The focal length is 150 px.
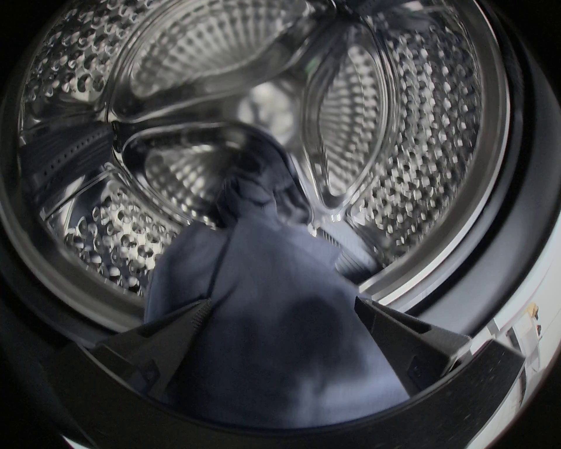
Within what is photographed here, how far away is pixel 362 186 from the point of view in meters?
0.300

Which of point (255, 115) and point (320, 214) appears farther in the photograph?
point (320, 214)

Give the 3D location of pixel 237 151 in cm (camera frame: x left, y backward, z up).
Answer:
(6.4, -20.9, 10.8)

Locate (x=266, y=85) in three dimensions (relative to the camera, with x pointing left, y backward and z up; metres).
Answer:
(0.017, -0.153, 0.178)

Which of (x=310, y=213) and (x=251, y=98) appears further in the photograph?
(x=310, y=213)

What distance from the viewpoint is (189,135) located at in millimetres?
177

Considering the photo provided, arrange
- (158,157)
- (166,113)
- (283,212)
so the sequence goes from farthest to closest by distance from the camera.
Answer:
(283,212), (158,157), (166,113)

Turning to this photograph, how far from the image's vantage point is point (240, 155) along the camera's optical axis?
0.214 meters

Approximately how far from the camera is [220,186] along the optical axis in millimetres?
235

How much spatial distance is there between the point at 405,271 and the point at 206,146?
28.8cm

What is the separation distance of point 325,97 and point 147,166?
28.5cm

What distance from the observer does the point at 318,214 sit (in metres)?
0.314

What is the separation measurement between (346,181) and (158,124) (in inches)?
13.61

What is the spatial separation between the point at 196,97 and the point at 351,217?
355 mm

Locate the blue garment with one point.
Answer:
(275,362)

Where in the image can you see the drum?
(408,116)

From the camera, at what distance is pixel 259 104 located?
169mm

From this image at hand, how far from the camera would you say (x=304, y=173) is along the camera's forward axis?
250 millimetres

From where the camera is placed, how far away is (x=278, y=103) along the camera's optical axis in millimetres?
172
